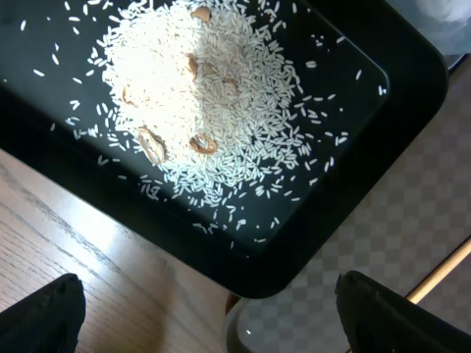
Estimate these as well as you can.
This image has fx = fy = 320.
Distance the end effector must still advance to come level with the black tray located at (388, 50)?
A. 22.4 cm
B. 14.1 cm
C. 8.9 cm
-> B.
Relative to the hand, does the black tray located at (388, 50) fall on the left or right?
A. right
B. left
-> A.
